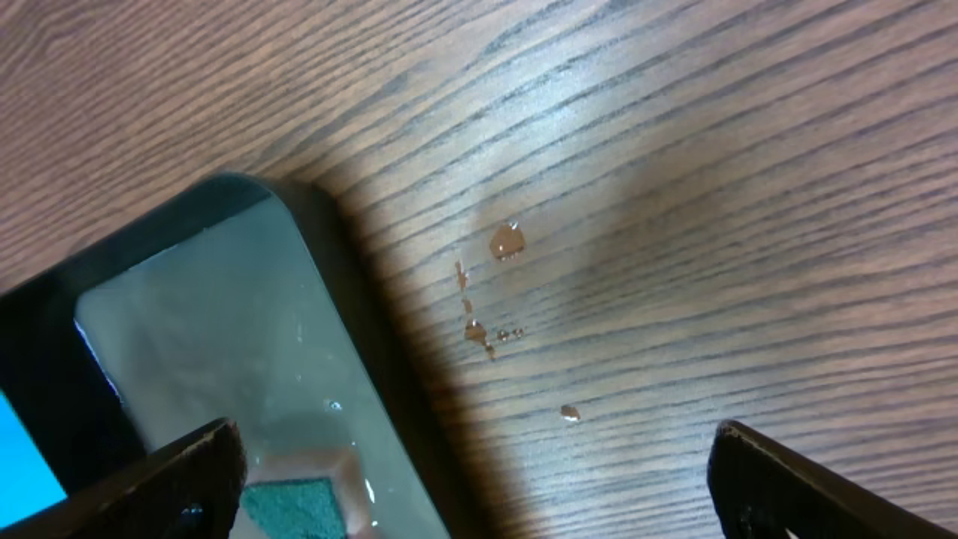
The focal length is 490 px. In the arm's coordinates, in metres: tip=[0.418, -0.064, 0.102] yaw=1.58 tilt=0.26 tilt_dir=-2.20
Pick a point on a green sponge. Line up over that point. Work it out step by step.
Green sponge: pixel (291, 508)
Where the gripper would land: (532, 283)
Gap right in the picture: about -0.103 m
Gap up in the picture: about -0.106 m
Picture right, in the arm's axes = (cos(yaw), sin(yaw)) = (cos(1.58), sin(1.58)) = (-0.009, 1.000)
Picture up, in the arm's axes = (-sin(yaw), cos(yaw)) = (-1.000, -0.009)
Move = gap right * picture right + gap up * picture up = -0.103 * (-0.009, 1.000) + (-0.106) * (-1.000, -0.009) = (0.107, -0.102) m
New position = tip + move = (0.418, -0.064) + (0.107, -0.102) = (0.525, -0.166) m
Length of the move = sqrt(0.107^2 + (-0.102)^2) = 0.148 m
Lined up to begin with (within 0.02 m)? 0.148 >= 0.02, so no
